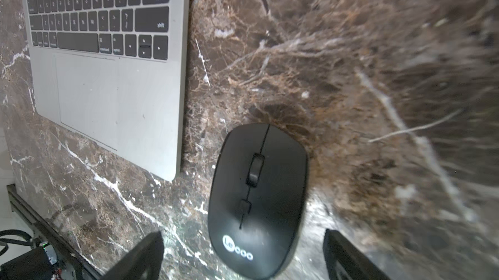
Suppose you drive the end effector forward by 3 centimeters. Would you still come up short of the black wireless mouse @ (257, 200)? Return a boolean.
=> False
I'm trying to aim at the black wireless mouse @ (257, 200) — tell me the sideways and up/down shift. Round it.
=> Right: 1 centimeter; up: 1 centimeter
